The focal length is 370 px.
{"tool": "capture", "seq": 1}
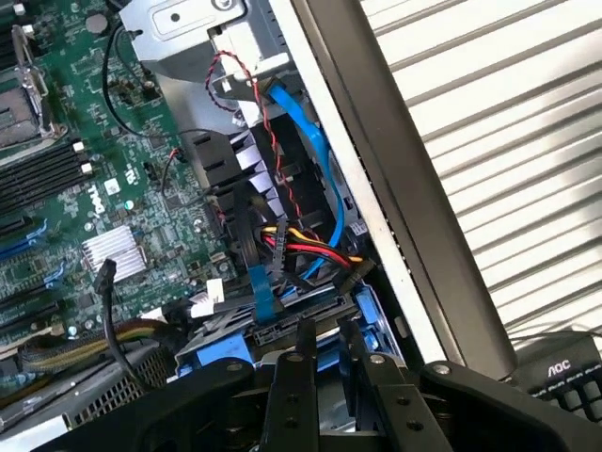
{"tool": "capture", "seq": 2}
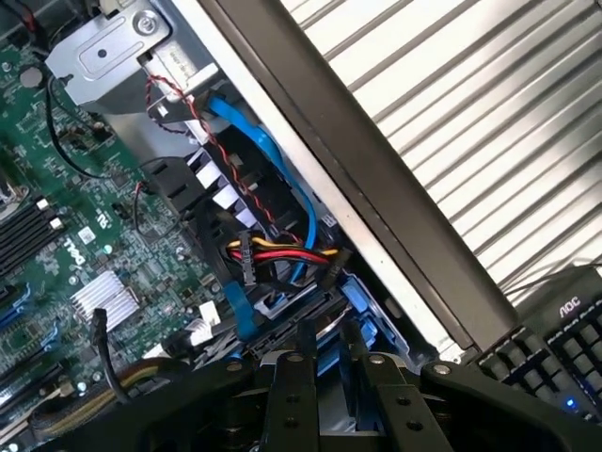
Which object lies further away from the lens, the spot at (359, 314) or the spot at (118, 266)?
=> The spot at (118, 266)
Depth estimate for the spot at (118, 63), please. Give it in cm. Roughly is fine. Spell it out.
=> Twenty-six centimetres
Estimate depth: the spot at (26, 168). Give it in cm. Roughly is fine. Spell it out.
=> Thirty-four centimetres
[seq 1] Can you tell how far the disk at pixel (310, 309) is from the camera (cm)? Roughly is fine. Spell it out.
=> Twenty-one centimetres
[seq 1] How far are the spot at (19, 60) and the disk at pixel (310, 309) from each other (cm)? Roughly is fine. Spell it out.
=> Thirty-four centimetres
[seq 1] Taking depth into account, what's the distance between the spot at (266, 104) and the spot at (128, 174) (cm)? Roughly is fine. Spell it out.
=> Sixteen centimetres
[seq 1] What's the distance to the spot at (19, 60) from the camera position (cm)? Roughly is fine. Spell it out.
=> Thirty-three centimetres
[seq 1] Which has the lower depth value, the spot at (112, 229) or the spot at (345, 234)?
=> The spot at (345, 234)
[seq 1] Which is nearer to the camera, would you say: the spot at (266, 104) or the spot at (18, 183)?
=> The spot at (266, 104)
